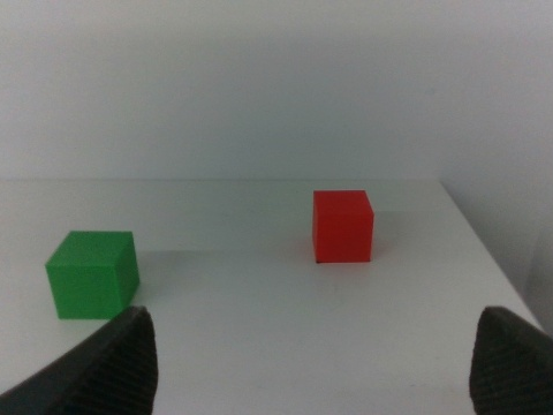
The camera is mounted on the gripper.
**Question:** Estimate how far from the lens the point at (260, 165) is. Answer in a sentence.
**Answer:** Seen from the camera, the point at (260, 165) lies at a depth of 25.4 in.

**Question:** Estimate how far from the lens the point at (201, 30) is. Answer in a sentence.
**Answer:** Seen from the camera, the point at (201, 30) lies at a depth of 22.3 in.

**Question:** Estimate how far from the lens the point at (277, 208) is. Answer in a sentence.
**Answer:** Seen from the camera, the point at (277, 208) lies at a depth of 22.4 in.

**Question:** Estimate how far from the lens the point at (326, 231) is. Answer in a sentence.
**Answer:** Seen from the camera, the point at (326, 231) lies at a depth of 18.3 in.

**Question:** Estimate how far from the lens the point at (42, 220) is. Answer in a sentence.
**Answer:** Seen from the camera, the point at (42, 220) lies at a depth of 20.9 in.

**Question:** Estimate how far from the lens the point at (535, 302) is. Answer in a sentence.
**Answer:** Seen from the camera, the point at (535, 302) lies at a depth of 28.1 in.

